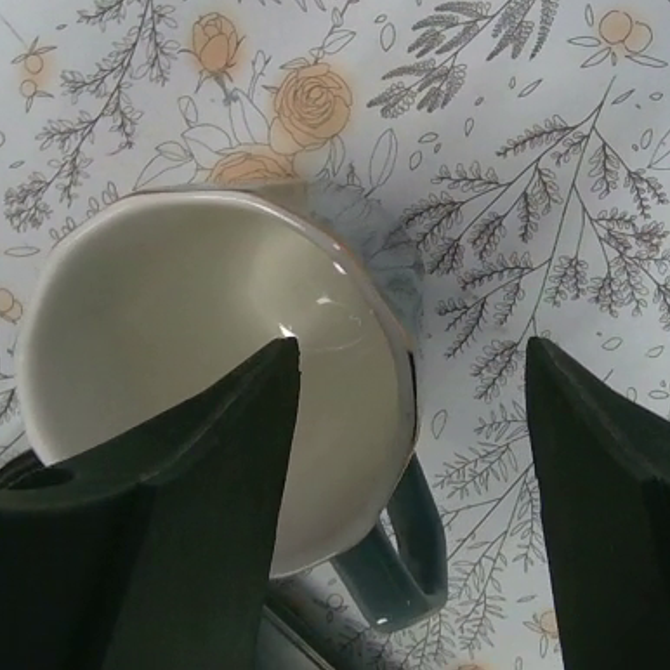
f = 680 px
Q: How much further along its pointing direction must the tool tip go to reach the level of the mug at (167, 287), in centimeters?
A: ~2.1 cm
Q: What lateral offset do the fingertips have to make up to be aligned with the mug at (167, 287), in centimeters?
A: left by 5.9 cm
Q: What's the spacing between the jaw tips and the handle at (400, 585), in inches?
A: ~2.1 in
